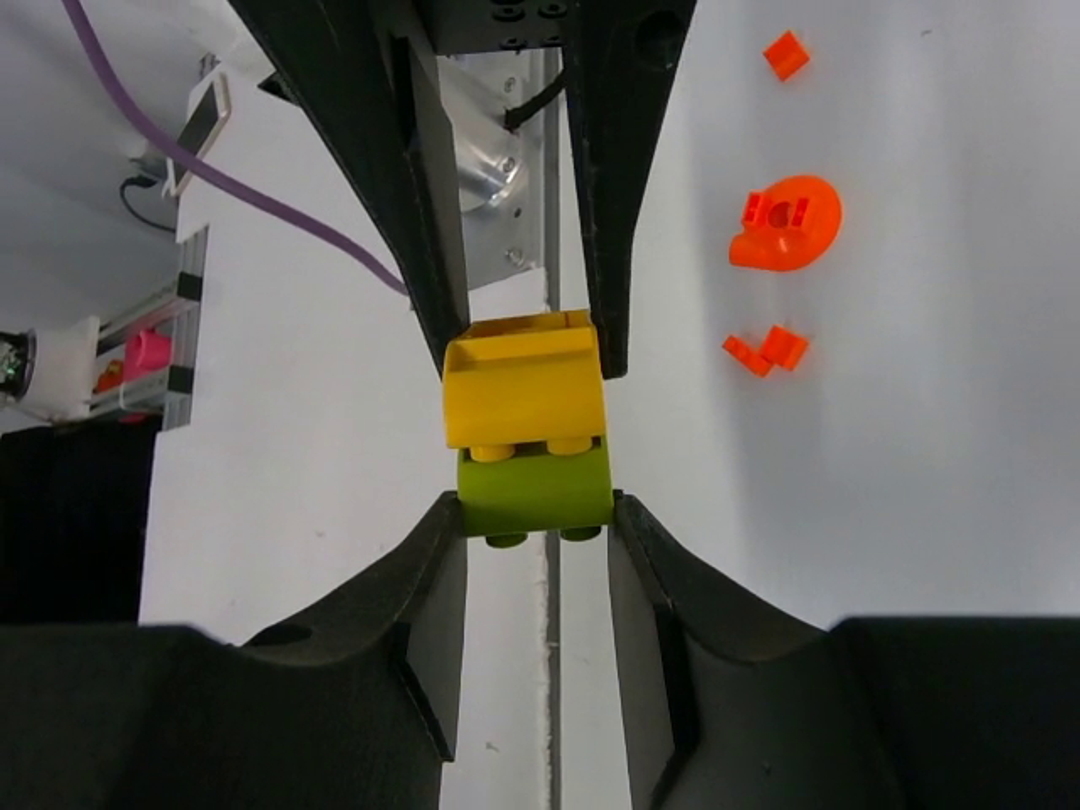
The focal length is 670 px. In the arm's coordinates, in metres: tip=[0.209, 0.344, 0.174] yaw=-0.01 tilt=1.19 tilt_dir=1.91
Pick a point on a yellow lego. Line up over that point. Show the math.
Yellow lego: at (523, 380)
Spot straight below the gripper: (539, 509)
Offset right in the picture ≈ 0.013 m, after correcting for the viewing angle (in raw pixels, the point is left of the landing spot)
Offset up in the picture ≈ 0.024 m
Picture right, in the arm's axes = (cos(yaw), sin(yaw)) = (cos(-0.01), sin(-0.01)) = (1.000, -0.010)
Picture up, in the arm's axes = (-sin(yaw), cos(yaw)) = (0.010, 1.000)
Move = offset right × picture right + offset up × picture up = 0.013 × (1.000, -0.010) + 0.024 × (0.010, 1.000) = (0.013, 0.024) m
New position = tip + move = (0.209, 0.344) + (0.013, 0.024) = (0.222, 0.368) m
Distance to move = √(0.013² + 0.024²) = 0.027 m
Lined up already (within 0.02 m)? 0.027 ≥ 0.02, so no
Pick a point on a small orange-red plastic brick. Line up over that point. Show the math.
Small orange-red plastic brick: at (736, 346)
Spot straight below the gripper: (539, 509)
Offset right in the picture ≈ -0.029 m, after correcting for the viewing angle (in raw pixels, the point is right of the landing spot)
Offset up in the picture ≈ 0.086 m
Picture right, in the arm's axes = (cos(yaw), sin(yaw)) = (cos(-0.01), sin(-0.01)) = (1.000, -0.010)
Picture up, in the arm's axes = (-sin(yaw), cos(yaw)) = (0.010, 1.000)
Move = offset right × picture right + offset up × picture up = -0.029 × (1.000, -0.010) + 0.086 × (0.010, 1.000) = (-0.028, 0.086) m
New position = tip + move = (0.209, 0.344) + (-0.028, 0.086) = (0.181, 0.430) m
Distance to move = √((-0.028)² + 0.086²) = 0.090 m
Lined up already (within 0.02 m)? 0.090 ≥ 0.02, so no
